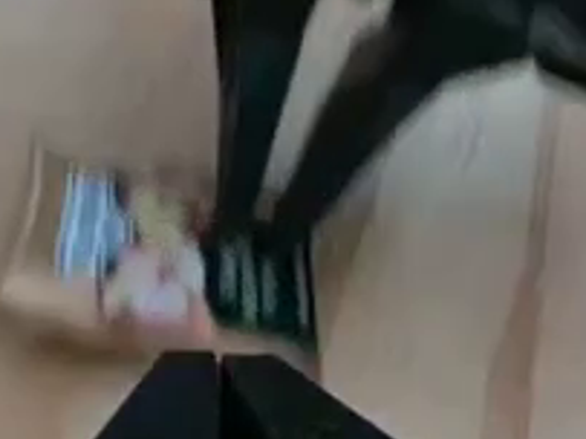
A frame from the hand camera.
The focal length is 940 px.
distance the spot at [370, 333] and the spot at [414, 428]
(in inches) Answer in a sentence. I'd say 1.0 in.
Estimate depth: the spot at [564, 64]. (in inches) Tell me briefly. 10.9 in, roughly.
Depth of the spot at [76, 428] from the viewer in inches? Tell me briefly. 7.5 in from the camera.
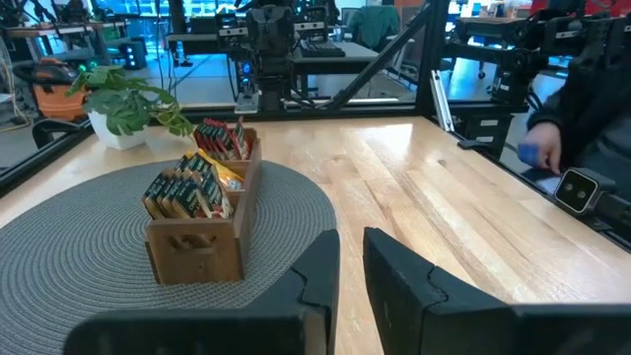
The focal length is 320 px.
distance the spot at [439, 254] and the spot at [587, 210]
(in inches) Answer in a sentence. I'd say 8.3 in.
Estimate depth: the spot at [243, 26]. (in inches) Tell me briefly. 20.8 in, roughly.
Depth of the spot at [587, 210] from the viewer in inches? Tell me briefly. 14.8 in from the camera.
